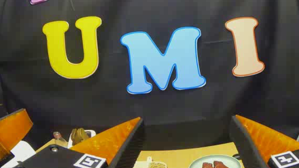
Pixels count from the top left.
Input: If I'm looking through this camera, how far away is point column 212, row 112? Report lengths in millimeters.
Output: 722
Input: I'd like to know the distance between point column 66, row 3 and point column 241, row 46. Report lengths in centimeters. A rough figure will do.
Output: 88
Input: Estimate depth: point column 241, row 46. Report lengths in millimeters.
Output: 661
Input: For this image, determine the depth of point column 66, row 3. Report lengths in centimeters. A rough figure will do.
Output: 68
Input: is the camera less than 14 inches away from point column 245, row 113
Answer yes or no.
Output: No
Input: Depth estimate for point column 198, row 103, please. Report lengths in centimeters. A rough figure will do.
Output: 72
